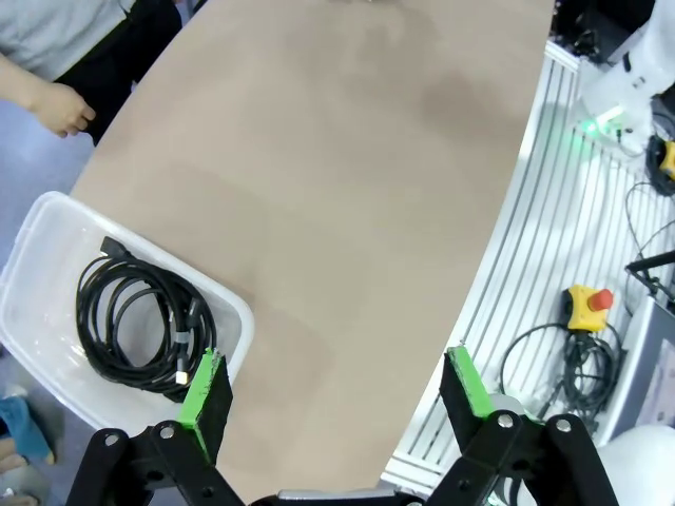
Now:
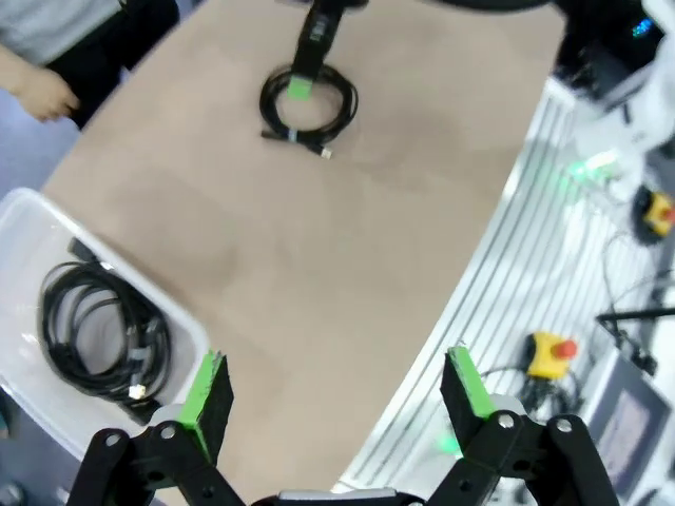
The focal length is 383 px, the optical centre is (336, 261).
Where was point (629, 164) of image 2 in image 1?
[638, 115]
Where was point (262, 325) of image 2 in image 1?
[301, 299]
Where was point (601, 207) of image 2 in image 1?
[617, 160]
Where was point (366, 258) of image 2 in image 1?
[396, 224]
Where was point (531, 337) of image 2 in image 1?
[566, 293]
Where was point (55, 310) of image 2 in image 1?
[93, 307]
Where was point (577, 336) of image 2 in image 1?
[611, 287]
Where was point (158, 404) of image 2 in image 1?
hidden
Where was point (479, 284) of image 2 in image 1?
[509, 245]
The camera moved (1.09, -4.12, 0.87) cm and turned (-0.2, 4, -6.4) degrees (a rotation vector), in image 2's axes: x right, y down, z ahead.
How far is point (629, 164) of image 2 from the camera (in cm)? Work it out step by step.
Match in image 1: (638, 115)
Lens distortion: too large to triangulate
Depth ≈ 66.0 cm
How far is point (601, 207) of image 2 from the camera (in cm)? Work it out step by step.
Match in image 1: (617, 160)
Lens distortion: too large to triangulate
Depth ≈ 74.6 cm
